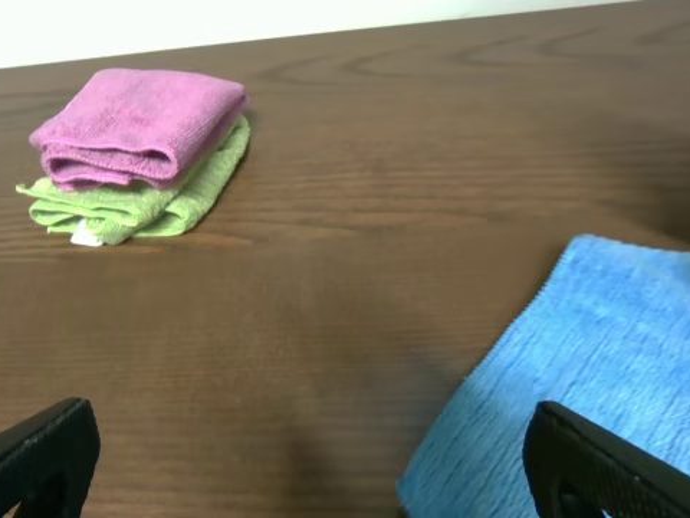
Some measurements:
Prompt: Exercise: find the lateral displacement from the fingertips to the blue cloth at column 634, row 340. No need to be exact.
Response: right by 7 inches

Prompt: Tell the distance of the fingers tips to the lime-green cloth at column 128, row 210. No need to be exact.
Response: 10 inches

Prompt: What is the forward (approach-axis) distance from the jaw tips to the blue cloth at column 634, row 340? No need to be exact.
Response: 5 inches

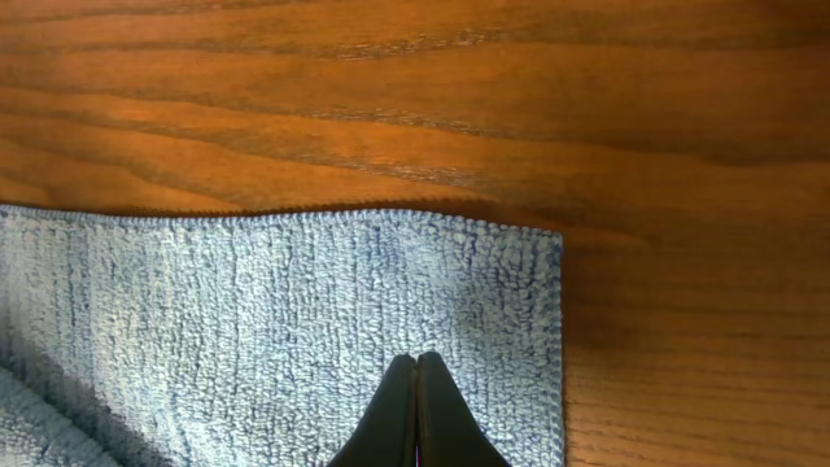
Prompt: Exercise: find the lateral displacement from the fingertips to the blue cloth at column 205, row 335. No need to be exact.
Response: left by 3 inches

